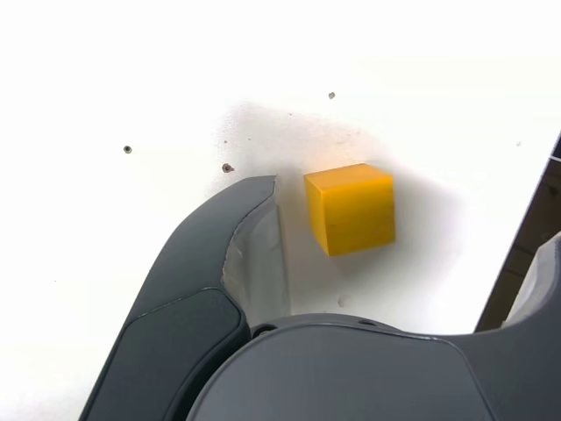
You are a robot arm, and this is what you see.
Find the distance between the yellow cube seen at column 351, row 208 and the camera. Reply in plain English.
Measured from the camera, the yellow cube seen at column 351, row 208 is 18.8 centimetres away.
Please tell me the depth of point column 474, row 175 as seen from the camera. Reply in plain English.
The camera is separated from point column 474, row 175 by 23.2 centimetres.
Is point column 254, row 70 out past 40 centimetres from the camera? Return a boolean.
False
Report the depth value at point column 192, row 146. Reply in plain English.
The camera is separated from point column 192, row 146 by 20.0 centimetres.
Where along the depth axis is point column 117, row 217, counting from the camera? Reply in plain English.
From where the picture was taken, point column 117, row 217 is about 20.6 centimetres away.
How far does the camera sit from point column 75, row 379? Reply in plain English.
The camera is separated from point column 75, row 379 by 23.5 centimetres.
